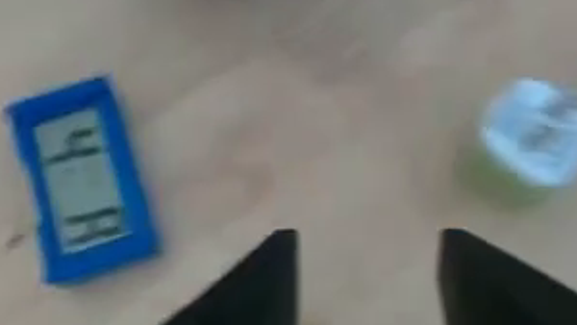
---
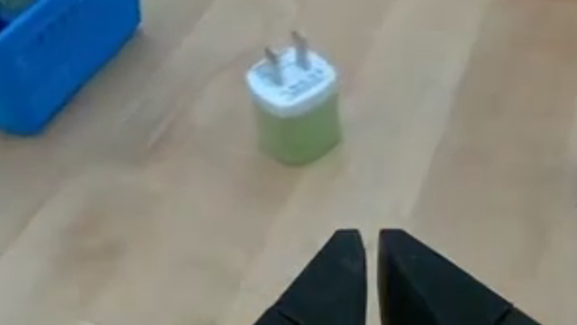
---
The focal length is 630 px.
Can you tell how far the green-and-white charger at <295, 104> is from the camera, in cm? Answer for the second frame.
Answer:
about 22.8 cm
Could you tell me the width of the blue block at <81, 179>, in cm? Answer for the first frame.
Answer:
about 3.5 cm
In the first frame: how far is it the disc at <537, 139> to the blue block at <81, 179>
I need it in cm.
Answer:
about 14.5 cm
